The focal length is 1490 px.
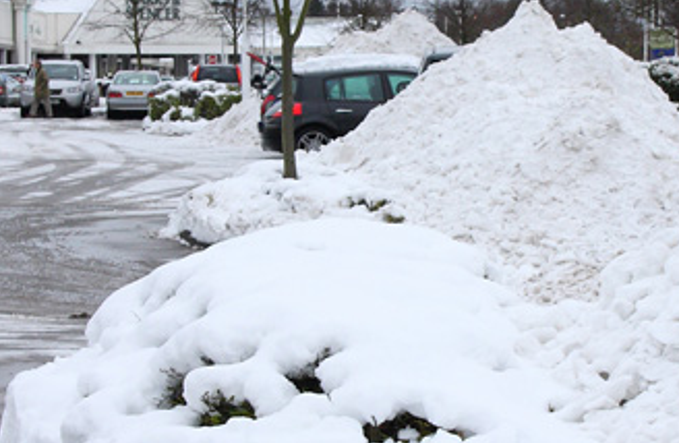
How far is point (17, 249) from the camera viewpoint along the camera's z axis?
1650 centimetres

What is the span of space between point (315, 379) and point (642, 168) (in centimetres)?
857

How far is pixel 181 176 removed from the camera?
83.9 feet

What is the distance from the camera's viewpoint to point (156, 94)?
50576 millimetres

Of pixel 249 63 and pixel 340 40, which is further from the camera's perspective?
pixel 340 40

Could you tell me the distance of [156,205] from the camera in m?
20.8

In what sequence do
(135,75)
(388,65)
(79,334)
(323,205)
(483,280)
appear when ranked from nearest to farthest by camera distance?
(483,280) < (79,334) < (323,205) < (388,65) < (135,75)

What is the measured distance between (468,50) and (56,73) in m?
37.9

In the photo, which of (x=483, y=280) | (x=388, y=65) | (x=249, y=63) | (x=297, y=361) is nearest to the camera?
(x=297, y=361)

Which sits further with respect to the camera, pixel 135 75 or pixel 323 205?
pixel 135 75

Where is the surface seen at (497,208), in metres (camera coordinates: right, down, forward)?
(1.47, -0.13, 13.76)

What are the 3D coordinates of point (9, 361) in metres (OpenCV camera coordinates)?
(-2.17, 0.92, 9.97)

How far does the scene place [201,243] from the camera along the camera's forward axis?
1625 cm

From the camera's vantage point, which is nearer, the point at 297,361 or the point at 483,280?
the point at 297,361

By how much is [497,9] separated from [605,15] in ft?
16.2

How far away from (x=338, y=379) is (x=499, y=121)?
9.64 meters

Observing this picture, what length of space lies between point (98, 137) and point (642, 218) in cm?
2670

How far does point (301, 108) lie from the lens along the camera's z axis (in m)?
23.6

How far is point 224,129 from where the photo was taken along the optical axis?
124ft

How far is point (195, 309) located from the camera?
6.93 metres

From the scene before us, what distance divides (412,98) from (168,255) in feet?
11.6

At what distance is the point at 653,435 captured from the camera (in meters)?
5.36

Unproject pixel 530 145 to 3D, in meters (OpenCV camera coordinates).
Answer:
(1.88, -0.74, 14.52)
